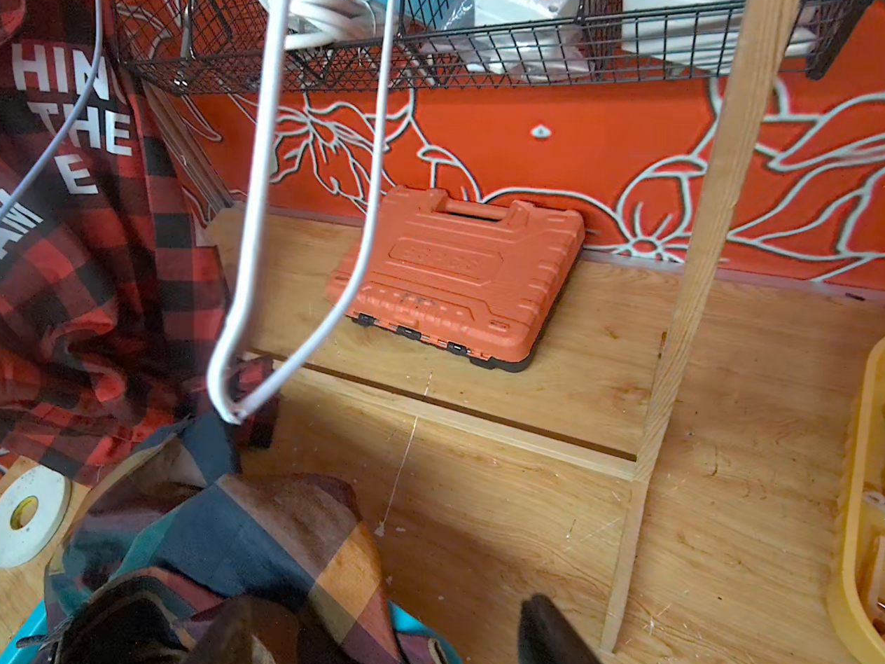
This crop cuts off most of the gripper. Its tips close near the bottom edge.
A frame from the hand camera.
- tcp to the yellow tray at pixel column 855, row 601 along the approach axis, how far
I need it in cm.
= 12.8
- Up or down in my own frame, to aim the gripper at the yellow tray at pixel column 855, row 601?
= down
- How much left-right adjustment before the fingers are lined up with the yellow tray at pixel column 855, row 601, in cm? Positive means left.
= -27.5
